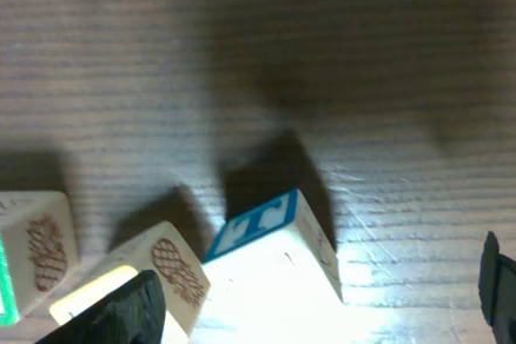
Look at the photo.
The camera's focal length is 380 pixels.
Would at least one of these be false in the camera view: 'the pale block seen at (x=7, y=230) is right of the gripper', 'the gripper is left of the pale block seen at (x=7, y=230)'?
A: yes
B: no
A
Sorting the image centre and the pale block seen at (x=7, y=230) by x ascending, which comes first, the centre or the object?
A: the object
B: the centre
A
